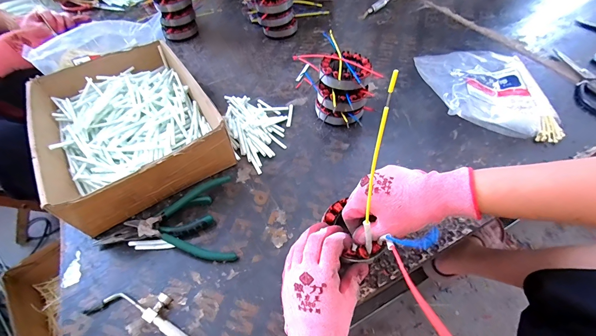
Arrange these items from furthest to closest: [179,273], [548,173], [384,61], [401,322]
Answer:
[401,322], [384,61], [179,273], [548,173]

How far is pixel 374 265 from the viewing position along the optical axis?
0.37 meters

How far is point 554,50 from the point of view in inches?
23.66

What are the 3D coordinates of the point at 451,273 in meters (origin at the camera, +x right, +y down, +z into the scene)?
(0.368, 0.253, 0.688)

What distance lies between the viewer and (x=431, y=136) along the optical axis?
0.50 metres

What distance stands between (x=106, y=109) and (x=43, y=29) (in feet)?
1.17

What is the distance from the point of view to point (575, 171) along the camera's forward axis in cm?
23.3

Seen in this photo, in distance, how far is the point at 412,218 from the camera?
11.23 inches

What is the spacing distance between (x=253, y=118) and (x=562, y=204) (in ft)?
1.41

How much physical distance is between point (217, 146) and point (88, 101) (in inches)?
11.69

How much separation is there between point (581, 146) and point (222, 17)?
83.1 cm

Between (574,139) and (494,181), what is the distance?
0.34 meters

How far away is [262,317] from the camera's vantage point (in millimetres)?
335

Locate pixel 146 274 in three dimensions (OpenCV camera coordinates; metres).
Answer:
(-0.198, 0.139, 0.376)

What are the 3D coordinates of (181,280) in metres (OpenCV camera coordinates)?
(-0.149, 0.143, 0.367)

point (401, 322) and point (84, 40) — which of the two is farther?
point (401, 322)

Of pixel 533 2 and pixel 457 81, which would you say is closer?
pixel 457 81

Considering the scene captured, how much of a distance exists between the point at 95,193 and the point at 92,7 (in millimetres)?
808

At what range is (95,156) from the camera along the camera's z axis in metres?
0.45

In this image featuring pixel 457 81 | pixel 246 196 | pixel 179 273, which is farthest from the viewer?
pixel 457 81

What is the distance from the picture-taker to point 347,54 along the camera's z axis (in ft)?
1.64

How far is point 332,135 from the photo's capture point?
1.669 ft

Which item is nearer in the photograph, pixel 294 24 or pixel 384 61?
pixel 384 61
